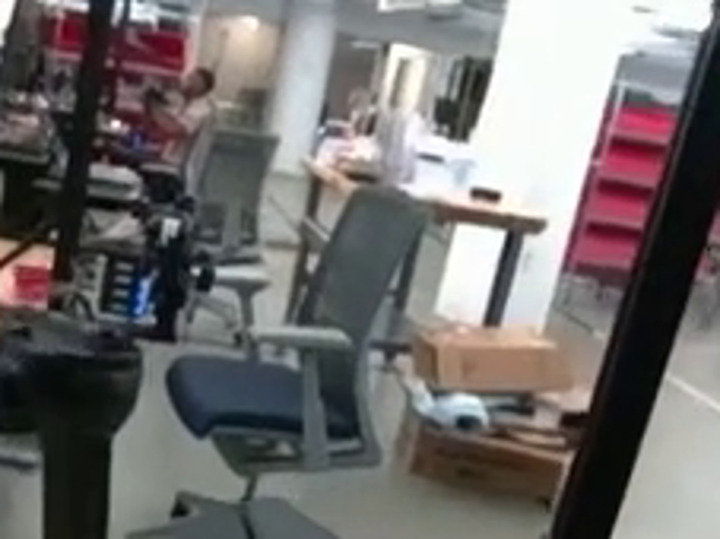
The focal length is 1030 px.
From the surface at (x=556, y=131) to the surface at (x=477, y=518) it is 2.00 m.
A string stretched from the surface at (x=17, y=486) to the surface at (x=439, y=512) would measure 1.54 m.
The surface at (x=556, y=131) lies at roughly 5.05 m from the camera.
